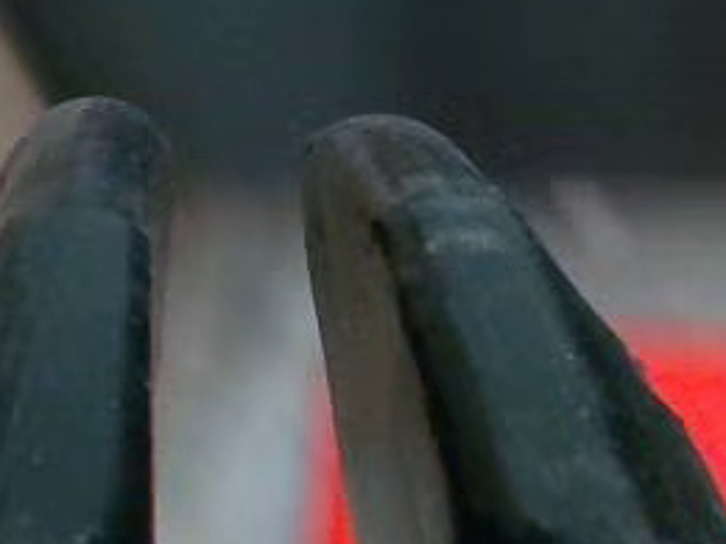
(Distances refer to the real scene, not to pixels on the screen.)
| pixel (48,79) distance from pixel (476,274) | 65 cm |
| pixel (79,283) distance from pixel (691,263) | 94 cm |
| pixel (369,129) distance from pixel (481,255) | 2 cm |
